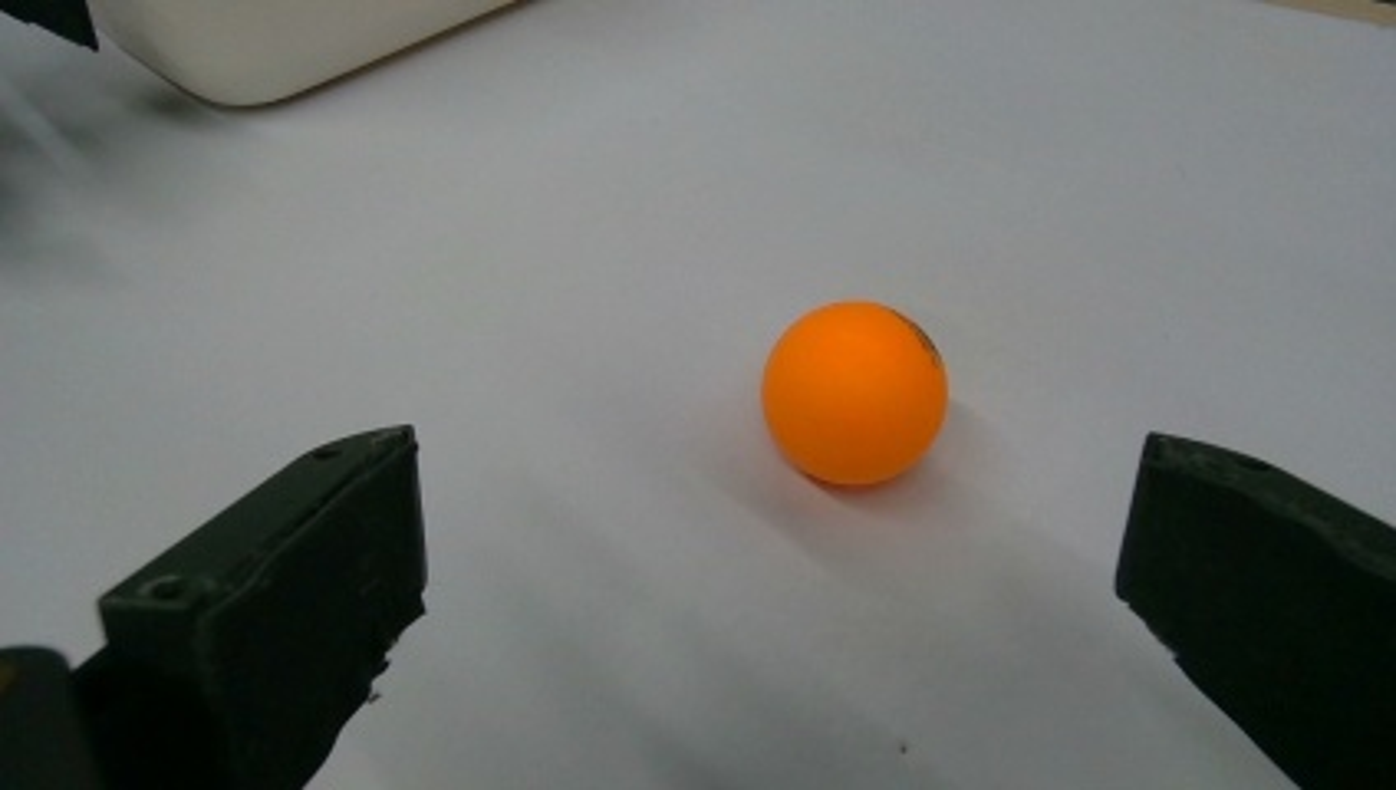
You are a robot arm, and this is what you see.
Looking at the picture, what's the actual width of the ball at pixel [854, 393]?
approx. 3.8 cm
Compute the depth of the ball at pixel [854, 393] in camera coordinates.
approx. 14.4 cm
